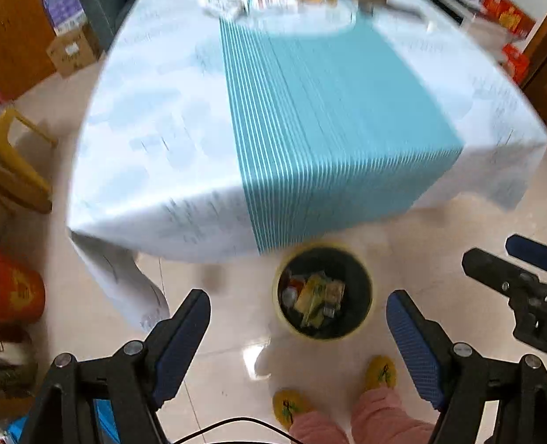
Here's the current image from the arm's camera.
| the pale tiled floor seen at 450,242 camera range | 0.84 m |
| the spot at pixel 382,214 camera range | 0.36 m |
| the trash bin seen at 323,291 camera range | 0.74 m |
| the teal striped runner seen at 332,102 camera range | 0.24 m |
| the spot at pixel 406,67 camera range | 0.27 m |
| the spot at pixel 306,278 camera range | 0.76 m |
